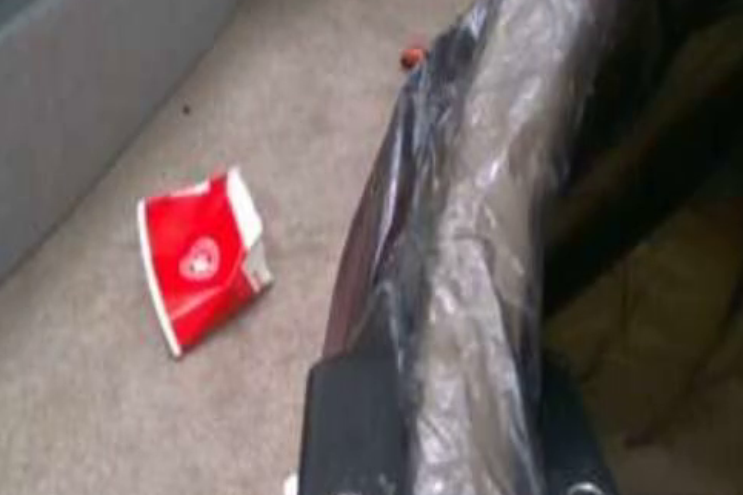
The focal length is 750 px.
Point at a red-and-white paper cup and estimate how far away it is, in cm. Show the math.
Position in the image: (205, 228)
Endpoints: (182, 189), (226, 318)
Span in the image = √((226 - 182)² + (318 - 189)²) = 136 px
True span ≈ 12.8 cm
Depth = focal length · true span / span in the image = 750 · 12.8 / 136 = 70.6 cm
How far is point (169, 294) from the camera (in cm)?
65.1
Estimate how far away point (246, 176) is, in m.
0.787
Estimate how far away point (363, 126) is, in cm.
86.9
